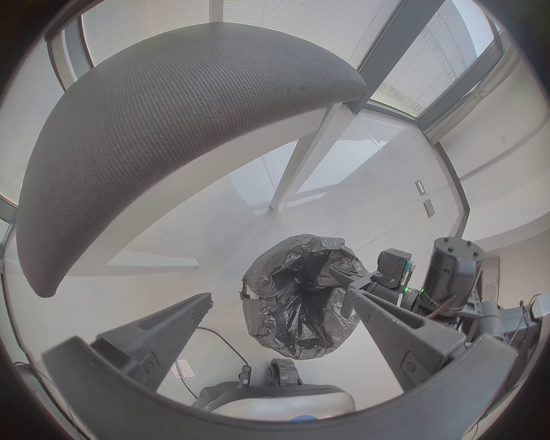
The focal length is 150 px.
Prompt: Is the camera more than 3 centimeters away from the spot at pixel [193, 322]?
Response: yes

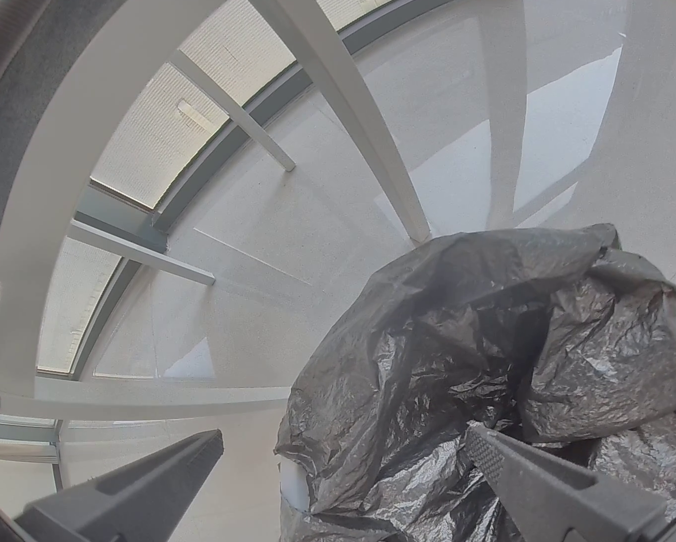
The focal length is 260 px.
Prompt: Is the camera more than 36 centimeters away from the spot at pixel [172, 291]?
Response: yes

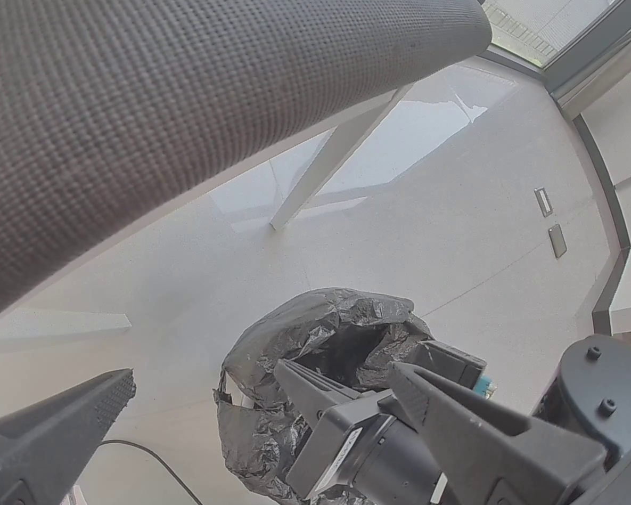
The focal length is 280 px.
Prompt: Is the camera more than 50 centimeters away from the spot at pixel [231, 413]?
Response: no

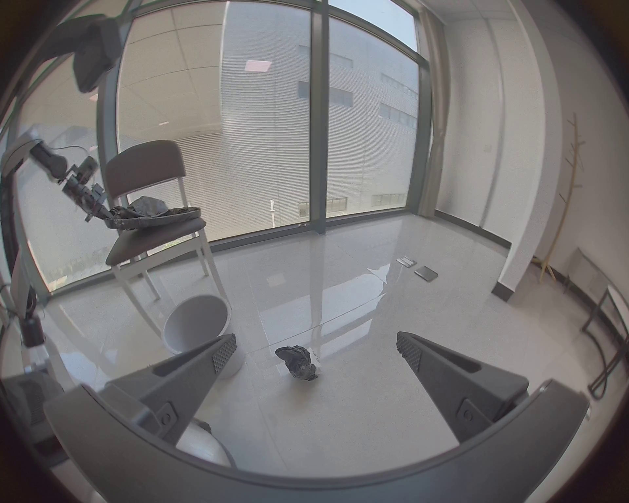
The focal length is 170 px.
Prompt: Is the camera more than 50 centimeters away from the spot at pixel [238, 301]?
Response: yes

